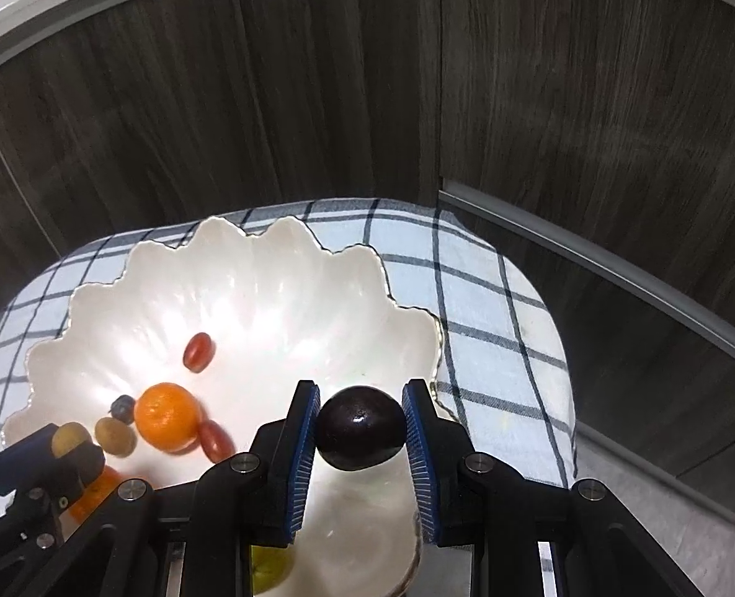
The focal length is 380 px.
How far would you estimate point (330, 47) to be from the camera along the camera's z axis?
442mm

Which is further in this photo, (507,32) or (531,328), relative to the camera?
(507,32)

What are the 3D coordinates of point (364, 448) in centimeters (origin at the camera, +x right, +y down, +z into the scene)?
(-0.1, 4.5, 10.7)

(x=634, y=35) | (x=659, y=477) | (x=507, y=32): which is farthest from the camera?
(x=659, y=477)

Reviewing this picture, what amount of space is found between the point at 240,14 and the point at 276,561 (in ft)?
2.358

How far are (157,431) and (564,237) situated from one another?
0.447 metres

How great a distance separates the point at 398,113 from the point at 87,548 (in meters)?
0.508

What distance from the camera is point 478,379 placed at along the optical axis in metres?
0.241

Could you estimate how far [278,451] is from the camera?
0.270 feet

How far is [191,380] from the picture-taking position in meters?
0.253

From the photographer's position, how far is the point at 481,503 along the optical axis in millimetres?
67

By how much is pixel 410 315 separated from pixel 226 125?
0.584m

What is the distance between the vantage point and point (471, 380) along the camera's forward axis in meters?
0.240

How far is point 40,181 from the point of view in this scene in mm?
384

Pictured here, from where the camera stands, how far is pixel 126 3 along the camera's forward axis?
0.341 metres

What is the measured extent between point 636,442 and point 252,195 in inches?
34.45

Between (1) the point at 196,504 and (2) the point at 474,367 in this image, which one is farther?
(2) the point at 474,367

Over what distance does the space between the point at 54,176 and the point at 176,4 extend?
323 millimetres

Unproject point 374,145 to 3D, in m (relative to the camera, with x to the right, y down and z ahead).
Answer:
(0.011, -0.220, 0.522)

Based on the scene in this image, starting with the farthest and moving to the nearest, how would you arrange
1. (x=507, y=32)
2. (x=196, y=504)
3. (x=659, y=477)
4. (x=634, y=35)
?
(x=659, y=477) → (x=507, y=32) → (x=634, y=35) → (x=196, y=504)

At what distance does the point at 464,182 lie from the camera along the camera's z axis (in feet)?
1.514

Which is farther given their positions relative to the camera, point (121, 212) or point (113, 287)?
point (121, 212)

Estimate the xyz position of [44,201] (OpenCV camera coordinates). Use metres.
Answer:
(-0.479, -0.141, 0.403)
